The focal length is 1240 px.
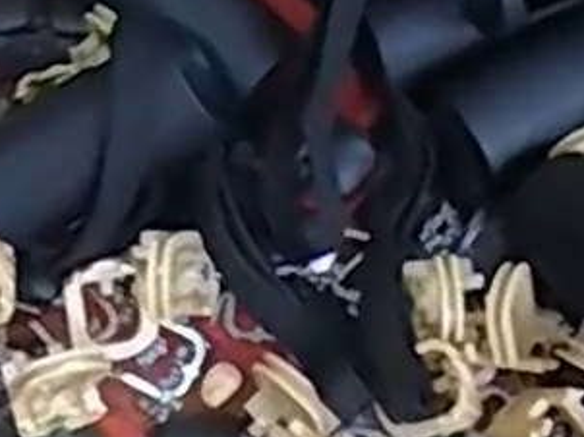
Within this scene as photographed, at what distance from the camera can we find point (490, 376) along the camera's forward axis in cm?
30.6

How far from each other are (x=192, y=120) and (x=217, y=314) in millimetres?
53

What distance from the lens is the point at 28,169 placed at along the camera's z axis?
0.987 feet

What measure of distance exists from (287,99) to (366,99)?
34 millimetres

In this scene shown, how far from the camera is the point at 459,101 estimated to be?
12.48 inches

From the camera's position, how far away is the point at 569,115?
316 millimetres

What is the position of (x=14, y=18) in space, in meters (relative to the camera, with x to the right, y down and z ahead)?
(-0.077, -0.055, 0.345)

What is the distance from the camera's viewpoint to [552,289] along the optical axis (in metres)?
0.304

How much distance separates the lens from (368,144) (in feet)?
1.096

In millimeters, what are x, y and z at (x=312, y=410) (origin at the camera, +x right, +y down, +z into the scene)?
(5, 45, 291)

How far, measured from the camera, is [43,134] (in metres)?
0.300

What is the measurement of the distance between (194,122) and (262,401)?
0.229ft

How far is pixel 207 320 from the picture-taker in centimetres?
31.5

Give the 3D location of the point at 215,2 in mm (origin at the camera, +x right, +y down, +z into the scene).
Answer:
(-21, -60, 346)

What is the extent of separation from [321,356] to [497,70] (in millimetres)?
87

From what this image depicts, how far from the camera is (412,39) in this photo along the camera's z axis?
0.322 metres

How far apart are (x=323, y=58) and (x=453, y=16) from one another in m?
0.044

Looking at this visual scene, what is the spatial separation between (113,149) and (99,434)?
7.0 centimetres
